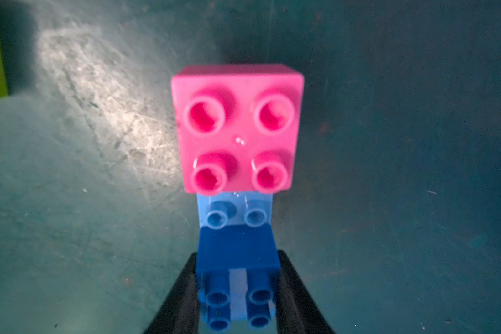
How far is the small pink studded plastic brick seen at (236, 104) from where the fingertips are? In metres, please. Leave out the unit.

0.073

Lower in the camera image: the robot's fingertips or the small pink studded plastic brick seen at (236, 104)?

the robot's fingertips

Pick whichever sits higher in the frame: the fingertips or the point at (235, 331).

the fingertips

